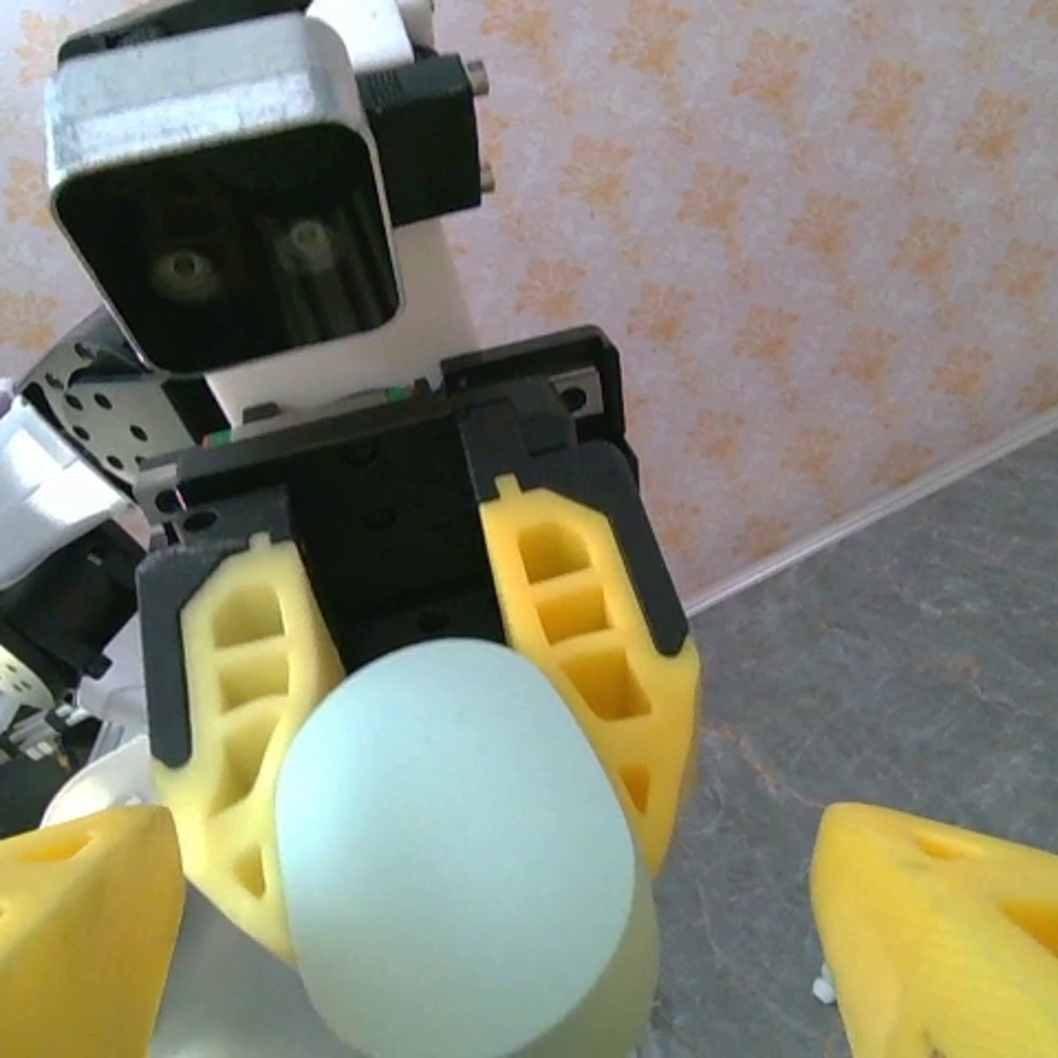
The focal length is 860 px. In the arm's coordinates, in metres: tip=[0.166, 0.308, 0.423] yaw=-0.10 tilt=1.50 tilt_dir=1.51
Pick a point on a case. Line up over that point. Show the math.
Case: at (452, 860)
Where the gripper would land: (500, 849)
Offset right in the picture ≈ -0.005 m
Offset up in the picture ≈ 0.000 m
Picture right, in the arm's axes = (cos(yaw), sin(yaw)) = (cos(-0.10), sin(-0.10)) = (0.995, -0.100)
Picture up, in the arm's axes = (-sin(yaw), cos(yaw)) = (0.100, 0.995)
Move = offset right × picture right + offset up × picture up = -0.005 × (0.995, -0.100) + 0.000 × (0.100, 0.995) = (-0.005, 0.001) m
Target = tip + move = (0.166, 0.308) + (-0.005, 0.001) = (0.161, 0.309) m
Length of the move = √((-0.005)² + 0.001²) = 0.005 m
Already lined up (within 0.02 m)? 0.005 < 0.02, so yes
